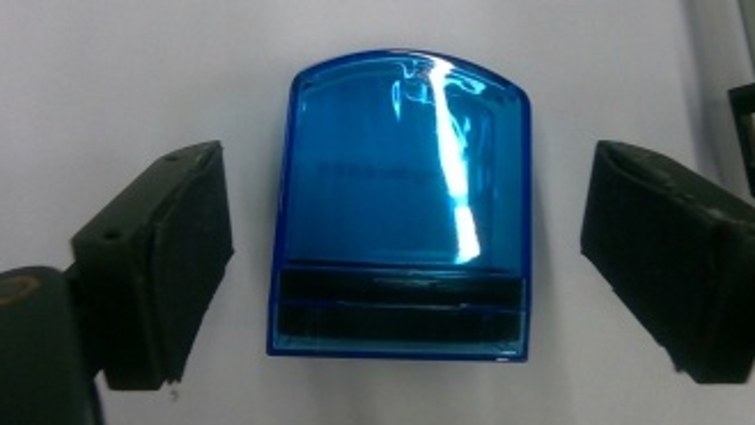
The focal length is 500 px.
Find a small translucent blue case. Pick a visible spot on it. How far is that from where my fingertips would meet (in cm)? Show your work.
Where the fingertips would meet: at (410, 212), depth ≈ 11.2 cm
Small translucent blue case: at (402, 210), depth ≈ 9.6 cm
Forward = object depth - fingertip depth = 9.6 - 11.2 = -1.6 cm
Right of the fingertips ≈ -0.3 cm
Down from the fingertips ≈ -0.1 cm
Total distance = √(forward² + right² + down²) = √((-1.6)² + (-0.3)² + (-0.1)²) = 1.6 cm
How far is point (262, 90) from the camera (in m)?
0.110
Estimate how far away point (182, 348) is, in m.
0.073
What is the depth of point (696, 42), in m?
0.120
